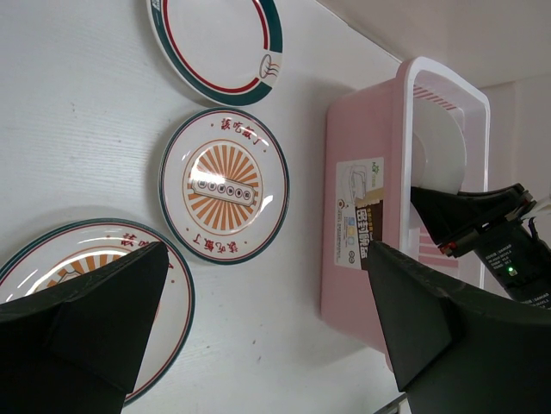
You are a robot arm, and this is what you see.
Check: the held plate located at x=437, y=150 nearer than 80 cm to camera?
Answer:
yep
Where along the depth axis is the point at x=372, y=199, counting from the camera? Give it in cm.
Answer:
~44.0 cm
From this vantage point, how far off is the point at x=311, y=268? Give it in cm.
Answer:
~50.6 cm
What's the camera's distance to the point at x=273, y=204? Give it in cm.
Answer:
~43.7 cm
How far away does the point at x=250, y=353 sit from the point where this was shot? Give it in cm.
Answer:
~43.4 cm
Note to self: check how much farther the point at x=263, y=98 is from the camera than the point at x=15, y=185. Give it in cm.
Answer:
~16.5 cm
